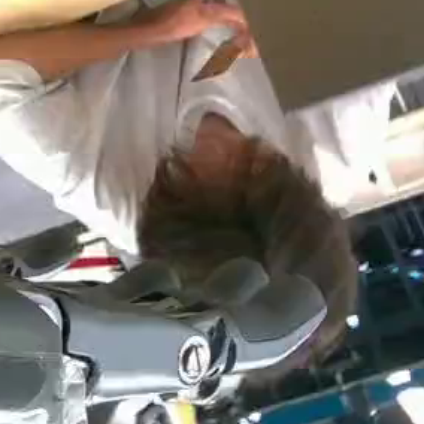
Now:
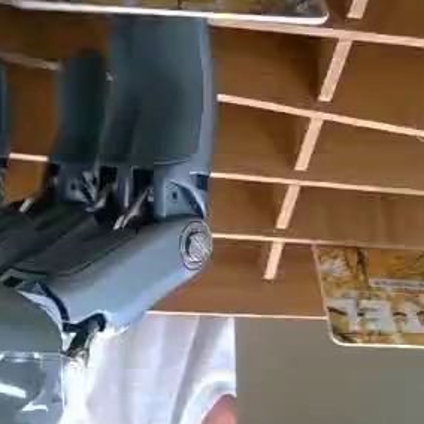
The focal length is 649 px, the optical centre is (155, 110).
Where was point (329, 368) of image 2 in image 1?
out of view
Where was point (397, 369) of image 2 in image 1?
out of view
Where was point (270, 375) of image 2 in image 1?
out of view
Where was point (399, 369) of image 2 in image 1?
out of view
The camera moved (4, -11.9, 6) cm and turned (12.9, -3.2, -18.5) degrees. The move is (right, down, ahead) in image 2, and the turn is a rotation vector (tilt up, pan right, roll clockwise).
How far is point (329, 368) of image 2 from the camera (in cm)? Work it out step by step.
Match in image 1: out of view, so can't triangulate
Estimated depth: about 38.7 cm
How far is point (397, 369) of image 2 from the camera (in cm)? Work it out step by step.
Match in image 1: out of view, so can't triangulate
Estimated depth: about 38.1 cm
